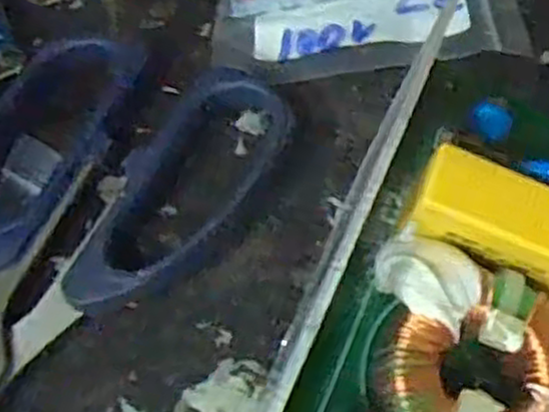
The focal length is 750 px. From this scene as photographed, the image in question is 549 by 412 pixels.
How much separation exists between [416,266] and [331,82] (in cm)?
14.3

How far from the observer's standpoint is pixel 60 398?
20.1 cm

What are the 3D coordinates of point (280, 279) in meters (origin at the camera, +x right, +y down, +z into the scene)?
(0.002, 0.019, 0.206)

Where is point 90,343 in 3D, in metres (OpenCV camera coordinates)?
(-0.045, 0.035, 0.205)

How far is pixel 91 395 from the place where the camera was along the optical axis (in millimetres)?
200

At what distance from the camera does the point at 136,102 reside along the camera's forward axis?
247 millimetres

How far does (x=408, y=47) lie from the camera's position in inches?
9.12

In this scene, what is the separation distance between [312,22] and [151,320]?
0.342 feet

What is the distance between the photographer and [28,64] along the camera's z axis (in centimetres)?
26.3

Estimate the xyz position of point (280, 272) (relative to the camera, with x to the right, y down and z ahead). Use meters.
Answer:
(0.002, 0.018, 0.207)

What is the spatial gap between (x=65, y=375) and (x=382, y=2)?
0.465ft

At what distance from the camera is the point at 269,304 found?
0.202 meters

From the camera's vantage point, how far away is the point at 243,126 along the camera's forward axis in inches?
9.19

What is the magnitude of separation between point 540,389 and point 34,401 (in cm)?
14.3

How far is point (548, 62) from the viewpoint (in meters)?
0.219

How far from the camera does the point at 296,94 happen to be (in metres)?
0.232

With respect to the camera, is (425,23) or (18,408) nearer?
(18,408)

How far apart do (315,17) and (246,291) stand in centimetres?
9.3

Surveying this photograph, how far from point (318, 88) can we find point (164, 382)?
0.312 ft

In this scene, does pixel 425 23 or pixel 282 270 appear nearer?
pixel 282 270
